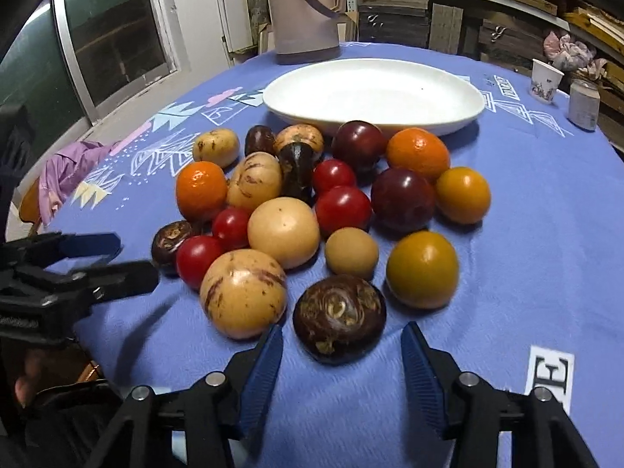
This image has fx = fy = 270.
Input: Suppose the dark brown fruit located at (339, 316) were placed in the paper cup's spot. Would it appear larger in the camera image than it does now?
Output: No
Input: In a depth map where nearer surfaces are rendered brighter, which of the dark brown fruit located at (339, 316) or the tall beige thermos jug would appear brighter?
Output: The dark brown fruit
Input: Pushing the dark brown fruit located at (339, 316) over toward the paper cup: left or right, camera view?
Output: Right
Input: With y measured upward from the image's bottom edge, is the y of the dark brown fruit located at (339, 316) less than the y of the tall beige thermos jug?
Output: Yes
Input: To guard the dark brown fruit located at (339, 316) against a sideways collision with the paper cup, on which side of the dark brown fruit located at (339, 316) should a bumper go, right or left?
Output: Right
